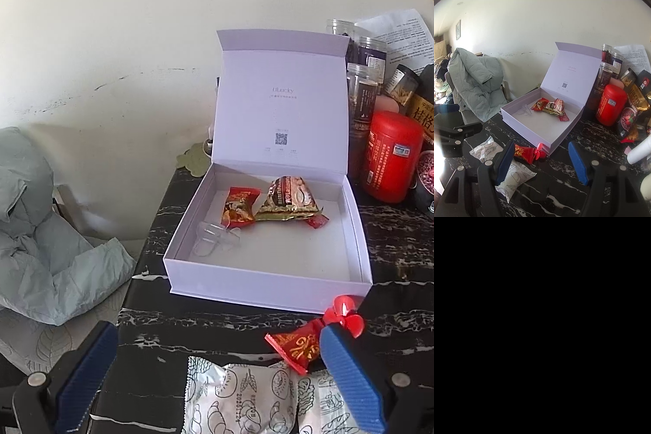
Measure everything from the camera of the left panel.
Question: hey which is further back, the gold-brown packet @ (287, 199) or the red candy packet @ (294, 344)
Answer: The gold-brown packet, I'd say.

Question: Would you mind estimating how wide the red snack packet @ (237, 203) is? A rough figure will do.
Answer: The red snack packet @ (237, 203): about 4 centimetres.

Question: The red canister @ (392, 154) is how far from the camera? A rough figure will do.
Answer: 36 centimetres, roughly.

